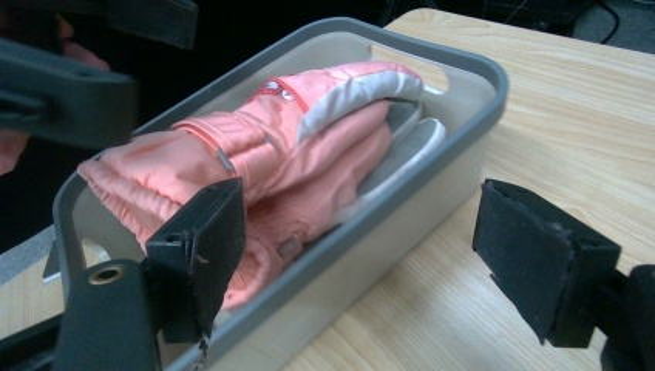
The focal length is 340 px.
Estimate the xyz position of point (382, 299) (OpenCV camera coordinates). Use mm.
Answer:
(36, 74, 217)

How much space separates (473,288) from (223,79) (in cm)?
24.3

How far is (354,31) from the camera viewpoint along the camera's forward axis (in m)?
0.286

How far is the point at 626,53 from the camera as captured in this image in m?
0.300

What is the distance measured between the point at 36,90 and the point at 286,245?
4.54 inches

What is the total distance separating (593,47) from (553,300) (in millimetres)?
360

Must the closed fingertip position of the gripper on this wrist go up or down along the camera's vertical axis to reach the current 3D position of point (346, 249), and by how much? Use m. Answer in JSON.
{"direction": "down", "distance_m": 0.024}

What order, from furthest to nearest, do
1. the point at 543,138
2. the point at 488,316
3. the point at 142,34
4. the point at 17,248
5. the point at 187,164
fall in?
1. the point at 17,248
2. the point at 543,138
3. the point at 488,316
4. the point at 142,34
5. the point at 187,164

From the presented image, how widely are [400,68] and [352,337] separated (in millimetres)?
170

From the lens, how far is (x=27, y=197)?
1.056 metres

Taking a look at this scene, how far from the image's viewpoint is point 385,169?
0.666ft

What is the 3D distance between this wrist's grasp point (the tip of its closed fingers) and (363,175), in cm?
9.0

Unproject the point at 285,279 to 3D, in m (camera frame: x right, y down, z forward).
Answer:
(-0.018, 0.040, 0.144)

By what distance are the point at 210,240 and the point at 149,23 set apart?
14.8 cm

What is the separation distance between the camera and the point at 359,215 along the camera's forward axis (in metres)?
0.156

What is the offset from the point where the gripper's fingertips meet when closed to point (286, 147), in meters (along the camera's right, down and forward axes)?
(-0.029, -0.025, 0.052)

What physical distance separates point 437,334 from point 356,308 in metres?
0.051

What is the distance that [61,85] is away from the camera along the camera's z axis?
0.085 meters

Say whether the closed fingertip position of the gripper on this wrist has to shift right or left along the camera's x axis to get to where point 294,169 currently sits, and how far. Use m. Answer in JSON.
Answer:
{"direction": "left", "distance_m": 0.025}

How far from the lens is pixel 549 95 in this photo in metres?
0.293

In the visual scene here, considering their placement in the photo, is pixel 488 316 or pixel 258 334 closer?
pixel 258 334

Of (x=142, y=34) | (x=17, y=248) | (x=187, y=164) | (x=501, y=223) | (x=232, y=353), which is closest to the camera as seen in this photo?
(x=501, y=223)

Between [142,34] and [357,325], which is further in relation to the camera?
[357,325]

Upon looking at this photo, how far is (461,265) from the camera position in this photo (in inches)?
8.56

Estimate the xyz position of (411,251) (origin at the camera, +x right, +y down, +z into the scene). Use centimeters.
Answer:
(5.9, 4.6, 23.2)

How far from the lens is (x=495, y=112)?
0.590 feet
